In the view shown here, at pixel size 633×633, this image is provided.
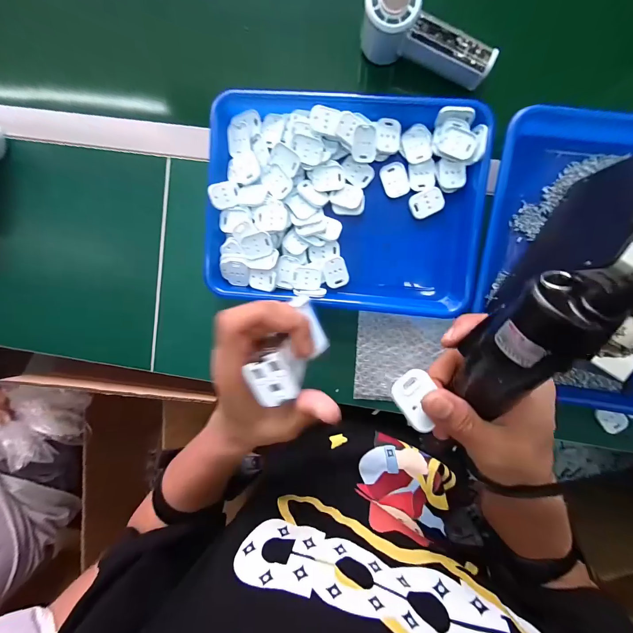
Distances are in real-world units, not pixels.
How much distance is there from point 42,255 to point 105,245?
4.71 inches

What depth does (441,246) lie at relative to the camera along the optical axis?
1.214 feet

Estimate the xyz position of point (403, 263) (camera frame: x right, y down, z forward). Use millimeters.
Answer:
(112, -69, 385)

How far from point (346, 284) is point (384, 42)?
0.934 ft

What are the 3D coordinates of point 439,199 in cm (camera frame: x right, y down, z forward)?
(15.1, -14.3, 36.7)

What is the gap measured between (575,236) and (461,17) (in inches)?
23.98

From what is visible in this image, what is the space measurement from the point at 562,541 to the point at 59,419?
75.7 cm

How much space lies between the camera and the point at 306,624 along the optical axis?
19.5 cm

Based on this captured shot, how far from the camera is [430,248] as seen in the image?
14.72 inches

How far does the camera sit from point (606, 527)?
0.97m

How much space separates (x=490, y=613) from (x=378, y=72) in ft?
1.91

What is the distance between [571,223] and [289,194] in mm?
313

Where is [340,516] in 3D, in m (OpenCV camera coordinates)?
(0.023, 0.196, 0.293)

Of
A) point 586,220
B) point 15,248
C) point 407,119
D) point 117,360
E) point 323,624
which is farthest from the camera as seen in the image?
point 117,360

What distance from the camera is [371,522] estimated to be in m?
0.29

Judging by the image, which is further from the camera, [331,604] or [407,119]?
[407,119]

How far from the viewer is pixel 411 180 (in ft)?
1.22

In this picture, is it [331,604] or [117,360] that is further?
[117,360]

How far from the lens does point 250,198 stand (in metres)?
0.38

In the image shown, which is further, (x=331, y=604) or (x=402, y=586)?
(x=402, y=586)

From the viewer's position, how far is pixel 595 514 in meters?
0.99

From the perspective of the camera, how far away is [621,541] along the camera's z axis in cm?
93.7

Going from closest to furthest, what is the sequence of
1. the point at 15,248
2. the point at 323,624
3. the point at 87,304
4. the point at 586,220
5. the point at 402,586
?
the point at 323,624 → the point at 402,586 → the point at 586,220 → the point at 15,248 → the point at 87,304
